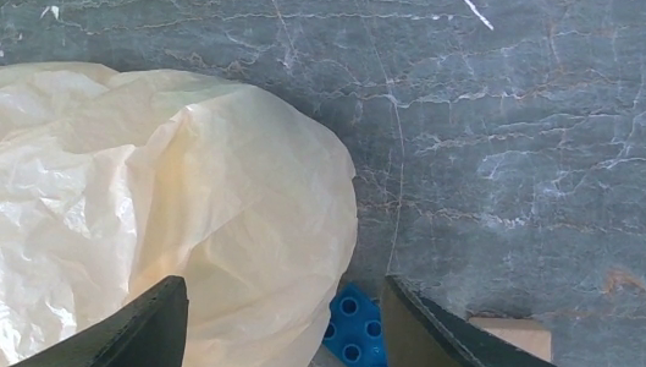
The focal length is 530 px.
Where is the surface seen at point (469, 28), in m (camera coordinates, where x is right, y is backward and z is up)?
(0.071, -0.270, 0.075)

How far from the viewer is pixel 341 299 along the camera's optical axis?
0.844 ft

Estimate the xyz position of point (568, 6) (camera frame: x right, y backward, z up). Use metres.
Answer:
(0.116, -0.264, 0.083)

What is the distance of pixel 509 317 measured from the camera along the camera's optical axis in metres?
0.26

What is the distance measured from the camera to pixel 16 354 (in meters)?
0.13

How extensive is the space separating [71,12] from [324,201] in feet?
0.67

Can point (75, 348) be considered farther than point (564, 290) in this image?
No

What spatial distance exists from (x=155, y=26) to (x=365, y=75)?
120mm

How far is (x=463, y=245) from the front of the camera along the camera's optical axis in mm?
261

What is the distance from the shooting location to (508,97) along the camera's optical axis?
26.4cm

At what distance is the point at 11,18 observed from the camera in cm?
30.8

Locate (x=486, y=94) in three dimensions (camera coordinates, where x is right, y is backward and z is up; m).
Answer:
(0.079, -0.266, 0.043)

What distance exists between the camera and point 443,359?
8.9 cm

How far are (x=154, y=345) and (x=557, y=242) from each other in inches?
8.20

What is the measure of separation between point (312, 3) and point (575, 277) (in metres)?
0.19

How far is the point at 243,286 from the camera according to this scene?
0.18 meters

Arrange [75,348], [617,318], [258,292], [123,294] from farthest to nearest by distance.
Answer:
[617,318] > [258,292] > [123,294] > [75,348]

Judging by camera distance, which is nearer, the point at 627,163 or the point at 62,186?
the point at 62,186

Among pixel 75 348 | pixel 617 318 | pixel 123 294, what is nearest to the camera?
pixel 75 348

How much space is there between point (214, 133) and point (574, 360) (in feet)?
0.64

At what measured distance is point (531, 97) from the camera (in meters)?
0.26

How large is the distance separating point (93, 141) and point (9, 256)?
4.7 centimetres

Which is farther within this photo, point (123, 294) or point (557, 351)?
point (557, 351)
